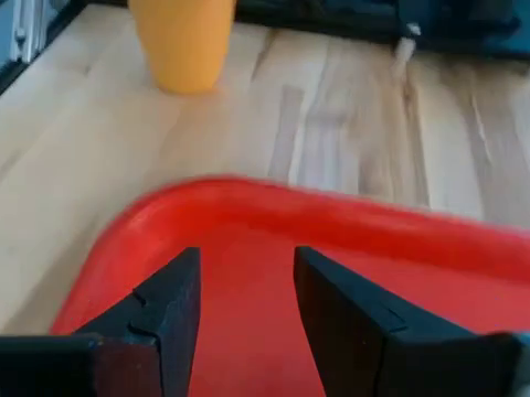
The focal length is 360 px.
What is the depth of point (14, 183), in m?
0.225
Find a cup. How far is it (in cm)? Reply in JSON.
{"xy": [180, 41], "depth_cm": 23.8}
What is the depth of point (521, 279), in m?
0.187
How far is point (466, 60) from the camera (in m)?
0.311
